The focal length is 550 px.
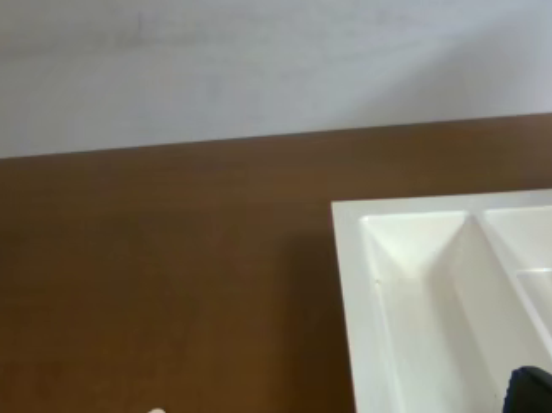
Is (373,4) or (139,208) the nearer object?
(139,208)

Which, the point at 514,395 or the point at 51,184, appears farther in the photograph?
the point at 51,184

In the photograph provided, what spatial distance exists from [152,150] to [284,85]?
0.163m

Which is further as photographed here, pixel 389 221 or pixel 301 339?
pixel 389 221

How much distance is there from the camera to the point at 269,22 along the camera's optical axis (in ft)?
1.847

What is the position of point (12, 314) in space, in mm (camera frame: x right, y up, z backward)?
(-189, -77, -382)

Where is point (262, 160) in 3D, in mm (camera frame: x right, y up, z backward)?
(-15, 47, -562)

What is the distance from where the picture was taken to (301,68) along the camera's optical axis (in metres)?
0.586

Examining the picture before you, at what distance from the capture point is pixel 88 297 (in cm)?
39.1

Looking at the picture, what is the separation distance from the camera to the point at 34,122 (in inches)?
23.91

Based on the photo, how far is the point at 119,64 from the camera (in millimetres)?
579

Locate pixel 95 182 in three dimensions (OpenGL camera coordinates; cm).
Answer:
(-18.5, 2.4, -55.2)

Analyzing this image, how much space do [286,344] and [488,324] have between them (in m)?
0.119

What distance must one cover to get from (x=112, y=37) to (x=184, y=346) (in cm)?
36.5

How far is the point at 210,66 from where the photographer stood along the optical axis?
1.911ft

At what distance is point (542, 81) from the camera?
59.5cm

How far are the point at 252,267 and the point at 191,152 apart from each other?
0.229 metres

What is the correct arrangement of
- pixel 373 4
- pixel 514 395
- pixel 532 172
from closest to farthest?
pixel 514 395 < pixel 532 172 < pixel 373 4

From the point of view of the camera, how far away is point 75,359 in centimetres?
33.8

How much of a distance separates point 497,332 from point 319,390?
0.106 meters

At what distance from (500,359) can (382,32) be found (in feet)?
1.225

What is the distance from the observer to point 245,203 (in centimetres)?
49.2

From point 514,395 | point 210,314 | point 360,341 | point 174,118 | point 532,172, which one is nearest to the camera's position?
point 514,395
